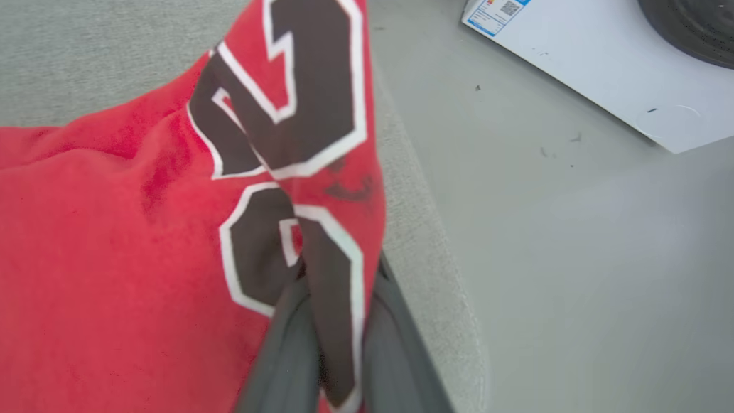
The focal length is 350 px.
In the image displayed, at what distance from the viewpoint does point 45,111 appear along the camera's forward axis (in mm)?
150

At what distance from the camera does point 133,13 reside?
17.9 centimetres

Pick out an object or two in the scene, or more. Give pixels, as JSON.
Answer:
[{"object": "garment", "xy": [96, 238]}, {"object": "blue label", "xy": [502, 6]}]

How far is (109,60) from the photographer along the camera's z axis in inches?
6.60

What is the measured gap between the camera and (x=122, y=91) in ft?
0.545

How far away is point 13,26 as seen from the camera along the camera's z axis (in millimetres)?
154

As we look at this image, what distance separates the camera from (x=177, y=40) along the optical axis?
18.4 cm

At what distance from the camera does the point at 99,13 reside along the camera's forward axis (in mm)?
172

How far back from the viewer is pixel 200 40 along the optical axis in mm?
189

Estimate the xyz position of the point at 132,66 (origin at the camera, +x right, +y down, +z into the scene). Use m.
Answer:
(-0.124, -0.074, 0.171)
